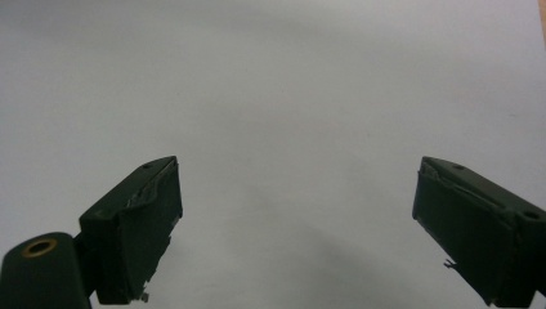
Where in the image do you see the bare grey sheet, and how far from the camera (in metres)? -> (290, 97), 0.175 meters
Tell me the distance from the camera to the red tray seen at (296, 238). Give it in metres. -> I can't spot any red tray.
